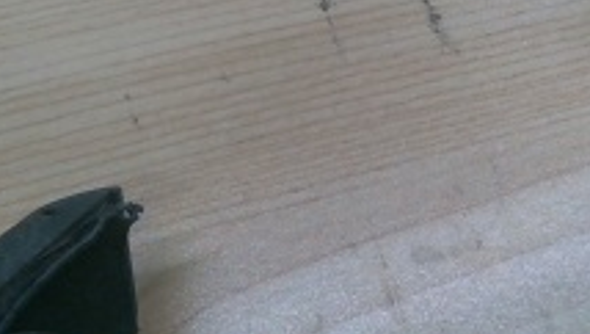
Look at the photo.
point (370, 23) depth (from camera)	12.5 cm
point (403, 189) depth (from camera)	10.7 cm
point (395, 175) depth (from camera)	10.8 cm
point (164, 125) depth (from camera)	11.8 cm
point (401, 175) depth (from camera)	10.8 cm
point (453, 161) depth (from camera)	10.9 cm
